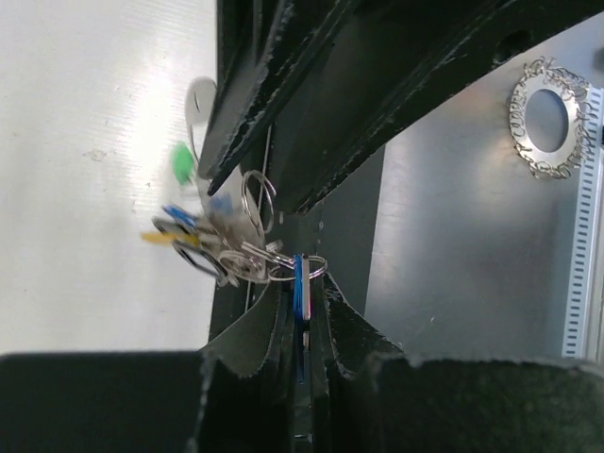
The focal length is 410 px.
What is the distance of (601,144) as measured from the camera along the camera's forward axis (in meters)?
0.604

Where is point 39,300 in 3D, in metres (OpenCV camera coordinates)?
(-0.211, 0.060, 0.332)

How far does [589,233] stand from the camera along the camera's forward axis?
1.951 feet

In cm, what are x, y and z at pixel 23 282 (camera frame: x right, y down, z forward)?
(-22.1, 4.5, 32.7)

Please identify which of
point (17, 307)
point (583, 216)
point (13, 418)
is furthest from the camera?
point (583, 216)

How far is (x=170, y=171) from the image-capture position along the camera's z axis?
0.370m

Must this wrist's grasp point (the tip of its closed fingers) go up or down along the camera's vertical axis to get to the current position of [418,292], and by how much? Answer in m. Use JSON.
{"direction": "down", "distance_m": 0.057}

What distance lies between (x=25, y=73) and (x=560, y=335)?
0.696m

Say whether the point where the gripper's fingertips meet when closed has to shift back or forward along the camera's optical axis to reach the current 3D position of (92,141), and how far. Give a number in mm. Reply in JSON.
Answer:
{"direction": "forward", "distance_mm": 197}

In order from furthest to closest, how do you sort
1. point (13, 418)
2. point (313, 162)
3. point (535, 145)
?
point (535, 145)
point (313, 162)
point (13, 418)

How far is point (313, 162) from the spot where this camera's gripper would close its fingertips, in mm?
48

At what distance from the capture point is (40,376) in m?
0.032

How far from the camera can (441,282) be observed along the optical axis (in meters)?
0.488

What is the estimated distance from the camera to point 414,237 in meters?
0.473

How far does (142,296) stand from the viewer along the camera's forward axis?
0.362 meters

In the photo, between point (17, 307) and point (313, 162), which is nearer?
point (313, 162)

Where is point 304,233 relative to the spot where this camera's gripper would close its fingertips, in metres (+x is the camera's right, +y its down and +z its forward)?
(0.000, -0.012, 0.272)

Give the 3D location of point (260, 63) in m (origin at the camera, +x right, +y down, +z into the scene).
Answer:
(-0.010, -0.039, 0.098)

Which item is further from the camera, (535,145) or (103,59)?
(535,145)

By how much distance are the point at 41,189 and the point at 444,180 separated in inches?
16.30

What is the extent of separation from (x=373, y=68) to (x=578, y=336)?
0.654 metres

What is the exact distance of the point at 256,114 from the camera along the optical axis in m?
0.103

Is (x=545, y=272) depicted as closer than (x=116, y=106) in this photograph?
No

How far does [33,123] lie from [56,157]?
0.100 feet

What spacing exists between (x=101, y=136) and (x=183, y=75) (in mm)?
91

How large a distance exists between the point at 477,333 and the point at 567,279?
18.6 centimetres

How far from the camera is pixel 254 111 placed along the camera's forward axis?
102mm
